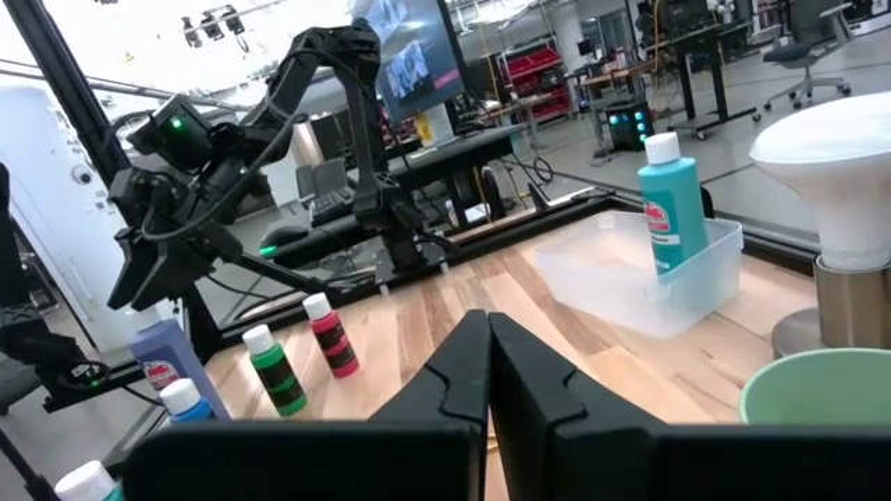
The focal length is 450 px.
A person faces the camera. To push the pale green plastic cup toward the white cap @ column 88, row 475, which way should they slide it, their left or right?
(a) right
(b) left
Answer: (a) right
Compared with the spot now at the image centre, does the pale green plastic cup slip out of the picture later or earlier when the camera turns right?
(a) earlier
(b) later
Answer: (b) later
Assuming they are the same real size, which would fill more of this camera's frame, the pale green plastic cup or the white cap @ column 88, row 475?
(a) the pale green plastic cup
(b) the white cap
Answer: (a) the pale green plastic cup
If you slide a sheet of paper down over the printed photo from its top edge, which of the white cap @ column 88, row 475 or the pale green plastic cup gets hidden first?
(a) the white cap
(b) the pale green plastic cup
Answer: (b) the pale green plastic cup
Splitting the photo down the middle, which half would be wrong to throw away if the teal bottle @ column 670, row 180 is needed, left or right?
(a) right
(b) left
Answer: (a) right
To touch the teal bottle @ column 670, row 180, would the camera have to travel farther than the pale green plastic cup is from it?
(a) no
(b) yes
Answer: (b) yes
